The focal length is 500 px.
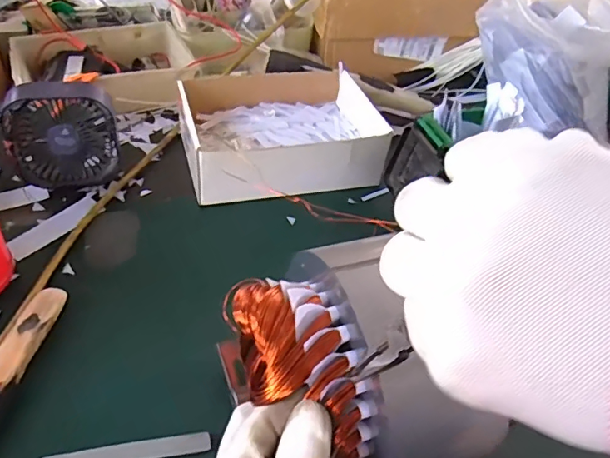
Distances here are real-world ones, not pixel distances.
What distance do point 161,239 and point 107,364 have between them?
0.533ft

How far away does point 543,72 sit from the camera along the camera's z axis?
0.659 metres

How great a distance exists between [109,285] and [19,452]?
17.2 cm

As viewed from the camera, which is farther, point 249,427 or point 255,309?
point 255,309

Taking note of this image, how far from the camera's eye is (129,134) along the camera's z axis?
2.234ft

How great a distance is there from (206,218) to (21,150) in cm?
22.4

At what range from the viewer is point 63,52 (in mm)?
744

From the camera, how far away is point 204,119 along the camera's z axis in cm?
67.4

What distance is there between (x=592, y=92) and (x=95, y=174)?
650mm

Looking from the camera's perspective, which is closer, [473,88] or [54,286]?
[54,286]

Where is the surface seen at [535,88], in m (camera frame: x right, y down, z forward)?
(0.306, -0.187, 0.676)

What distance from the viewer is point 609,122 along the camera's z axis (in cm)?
74.6

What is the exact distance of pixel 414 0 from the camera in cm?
79.0

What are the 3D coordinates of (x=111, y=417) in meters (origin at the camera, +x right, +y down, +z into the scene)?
(-0.158, 0.153, 0.397)

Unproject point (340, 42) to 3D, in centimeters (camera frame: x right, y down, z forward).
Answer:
(5.7, -30.3, 81.2)

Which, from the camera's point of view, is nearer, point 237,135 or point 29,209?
point 29,209

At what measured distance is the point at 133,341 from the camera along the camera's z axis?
0.454 metres

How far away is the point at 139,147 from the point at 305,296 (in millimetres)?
470

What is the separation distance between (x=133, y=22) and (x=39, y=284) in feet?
1.735

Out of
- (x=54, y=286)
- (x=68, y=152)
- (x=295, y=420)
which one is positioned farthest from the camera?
(x=68, y=152)

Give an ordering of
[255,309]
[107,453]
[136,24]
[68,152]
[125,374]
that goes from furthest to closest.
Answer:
1. [136,24]
2. [68,152]
3. [125,374]
4. [107,453]
5. [255,309]

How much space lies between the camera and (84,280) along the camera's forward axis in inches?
19.25

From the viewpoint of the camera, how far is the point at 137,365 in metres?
0.436
